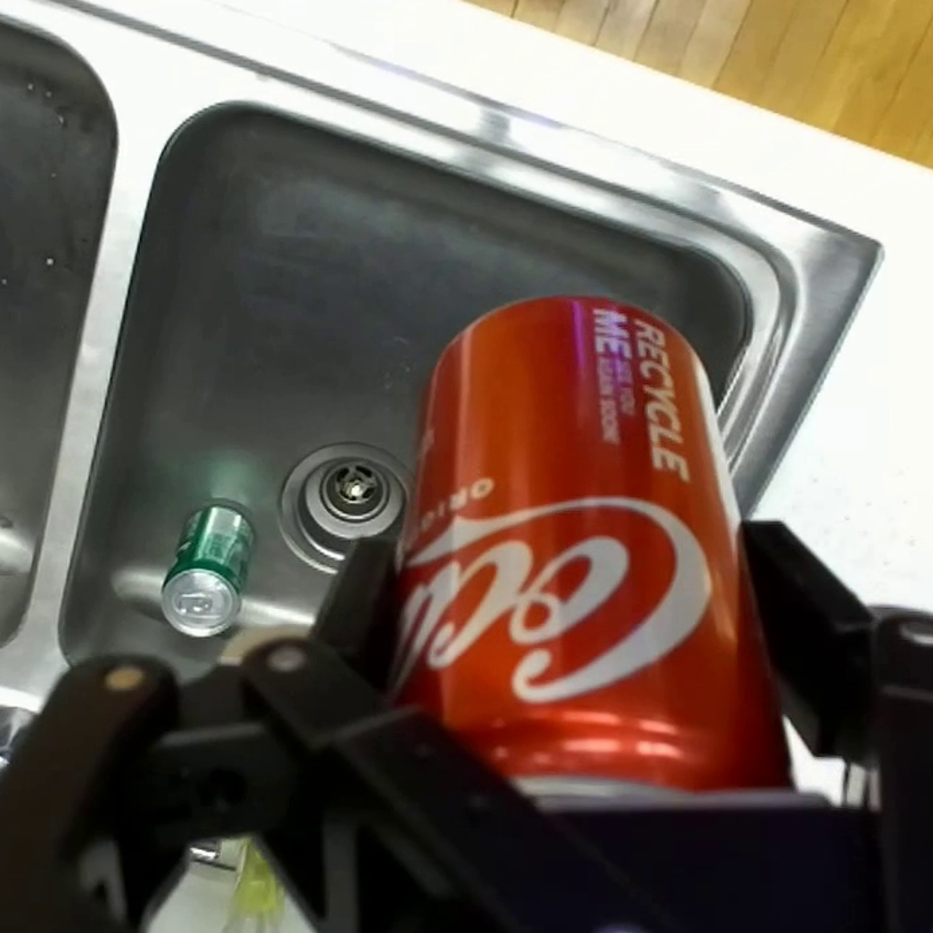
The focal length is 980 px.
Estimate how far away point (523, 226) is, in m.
0.672
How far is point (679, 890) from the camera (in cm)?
8.4
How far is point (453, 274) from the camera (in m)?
0.693
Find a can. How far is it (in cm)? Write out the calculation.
Location: (553, 538)
Edge pixels: (401, 543), (740, 543)
Apparent size = 740 − 401 = 339 px
Real size ≈ 5.1 cm
Depth = focal length × real size ÷ apparent size = 980 × 5.1 ÷ 339 = 14.7 cm
